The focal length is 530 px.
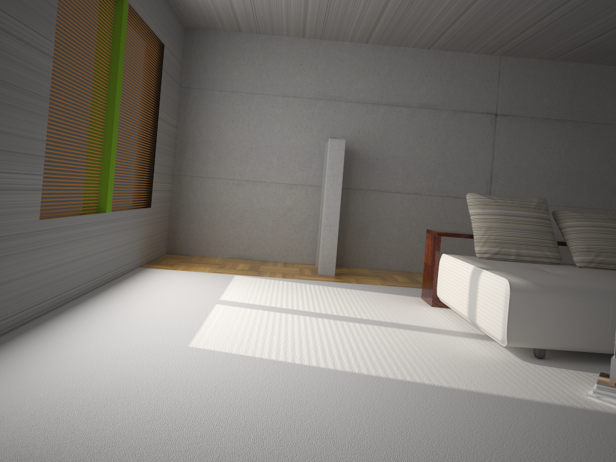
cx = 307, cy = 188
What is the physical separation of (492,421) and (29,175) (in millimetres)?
2954

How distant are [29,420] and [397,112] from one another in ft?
20.3

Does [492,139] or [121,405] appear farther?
[492,139]

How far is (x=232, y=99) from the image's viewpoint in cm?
740

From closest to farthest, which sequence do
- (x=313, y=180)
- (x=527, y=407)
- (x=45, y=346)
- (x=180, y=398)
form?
(x=180, y=398), (x=527, y=407), (x=45, y=346), (x=313, y=180)

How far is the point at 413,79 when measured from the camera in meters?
7.49

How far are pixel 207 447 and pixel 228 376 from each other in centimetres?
76

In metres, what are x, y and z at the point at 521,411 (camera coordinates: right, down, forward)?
(1.05, 1.09, 2.61)

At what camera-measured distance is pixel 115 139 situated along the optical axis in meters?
4.85

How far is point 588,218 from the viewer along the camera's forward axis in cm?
501

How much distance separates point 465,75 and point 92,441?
6802mm

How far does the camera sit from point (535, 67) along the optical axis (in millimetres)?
7549

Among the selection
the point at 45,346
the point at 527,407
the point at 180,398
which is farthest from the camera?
the point at 45,346

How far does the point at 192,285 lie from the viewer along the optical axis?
5.17 meters

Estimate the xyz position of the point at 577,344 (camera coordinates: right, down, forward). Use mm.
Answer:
(1764, 1026, 3485)

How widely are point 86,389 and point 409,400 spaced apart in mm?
1542

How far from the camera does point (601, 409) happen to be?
273 centimetres

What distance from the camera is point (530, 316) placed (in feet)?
11.4

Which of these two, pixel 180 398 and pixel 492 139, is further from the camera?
pixel 492 139

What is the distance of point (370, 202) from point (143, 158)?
3.09 m

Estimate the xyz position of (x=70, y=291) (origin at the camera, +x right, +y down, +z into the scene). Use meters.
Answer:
(-1.83, 0.79, 4.10)

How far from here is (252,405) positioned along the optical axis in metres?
2.43

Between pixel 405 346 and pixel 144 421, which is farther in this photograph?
pixel 405 346
